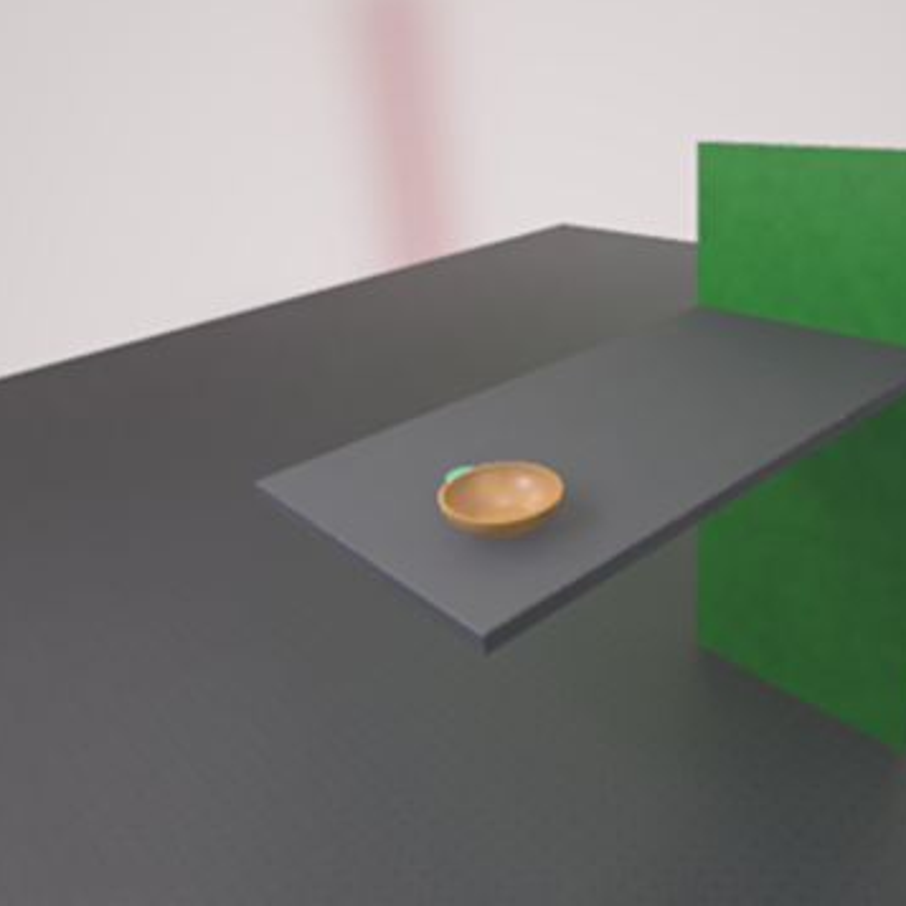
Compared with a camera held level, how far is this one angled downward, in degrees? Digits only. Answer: 26
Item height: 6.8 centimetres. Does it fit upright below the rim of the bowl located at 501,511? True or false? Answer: False
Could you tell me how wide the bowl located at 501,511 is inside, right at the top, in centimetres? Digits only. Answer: 15.3
